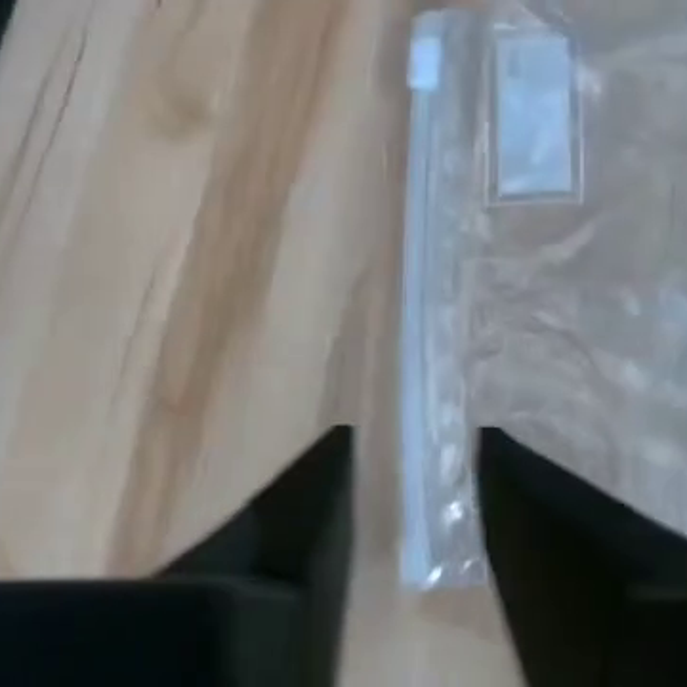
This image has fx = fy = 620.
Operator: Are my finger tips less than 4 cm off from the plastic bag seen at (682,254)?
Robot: Nope
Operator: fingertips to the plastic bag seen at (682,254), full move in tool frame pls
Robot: 7.5 cm to the right, 2.1 cm up, 6.5 cm forward
